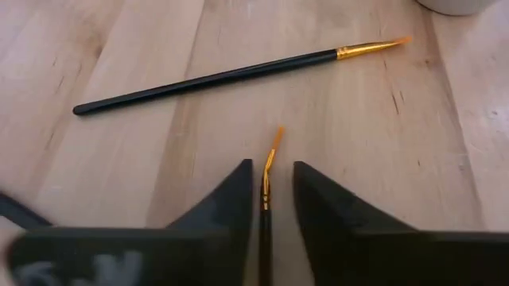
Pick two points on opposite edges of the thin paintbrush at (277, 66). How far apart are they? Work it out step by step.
Physical size ≈ 16.3 cm
Edges: (73, 110), (410, 38)
Size in pixels = √((410 − 73)² + (110 − 38)²) = 345 px
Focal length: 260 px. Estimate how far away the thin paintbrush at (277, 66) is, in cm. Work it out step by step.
Distance from the camera = focal length × physical size / size in pixels = 260 × 16.3 / 345 = 12.3 cm
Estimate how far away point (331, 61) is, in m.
0.12
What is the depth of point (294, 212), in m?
0.10
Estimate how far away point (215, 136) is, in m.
0.10
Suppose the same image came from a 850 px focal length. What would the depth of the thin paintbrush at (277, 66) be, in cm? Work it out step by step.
Distance from the camera = focal length × physical size / size in pixels = 850 × 16.3 / 345 = 40.2 cm
